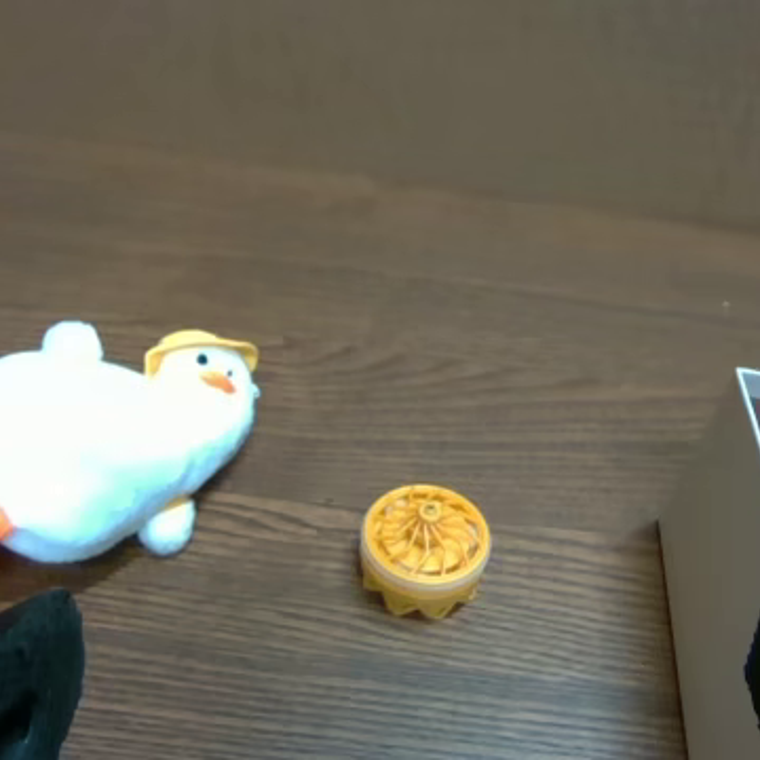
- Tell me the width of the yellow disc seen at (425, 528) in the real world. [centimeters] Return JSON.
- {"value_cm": 5.0}
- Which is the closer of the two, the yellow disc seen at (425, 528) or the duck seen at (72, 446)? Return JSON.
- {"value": "duck"}
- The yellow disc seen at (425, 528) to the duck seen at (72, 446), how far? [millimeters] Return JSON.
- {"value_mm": 133}
